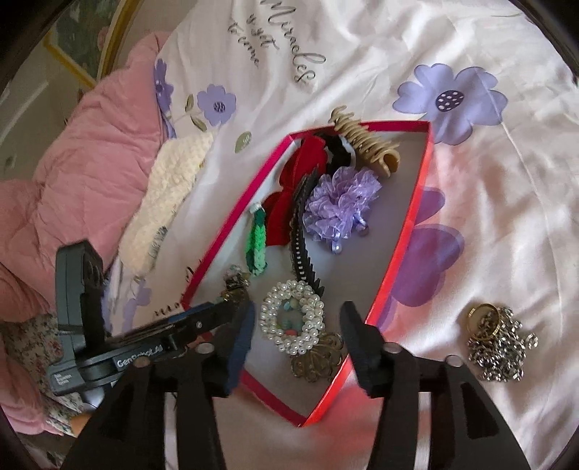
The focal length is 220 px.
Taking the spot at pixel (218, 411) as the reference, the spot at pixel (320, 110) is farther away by 16.6 cm.
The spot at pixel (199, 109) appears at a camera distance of 52.7 cm.
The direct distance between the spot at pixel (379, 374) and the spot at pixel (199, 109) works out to 72.1 cm.
